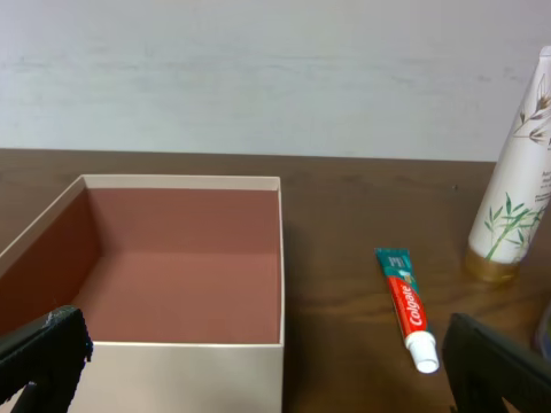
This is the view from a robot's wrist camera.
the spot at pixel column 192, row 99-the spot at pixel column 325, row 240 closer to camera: spot at pixel column 325, row 240
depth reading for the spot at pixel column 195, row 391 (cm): 21.5
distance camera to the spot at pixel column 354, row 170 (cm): 57.7
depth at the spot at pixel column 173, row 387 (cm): 21.2
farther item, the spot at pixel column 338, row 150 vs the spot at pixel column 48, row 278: spot at pixel column 338, row 150
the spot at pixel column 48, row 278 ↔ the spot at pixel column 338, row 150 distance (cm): 44.5
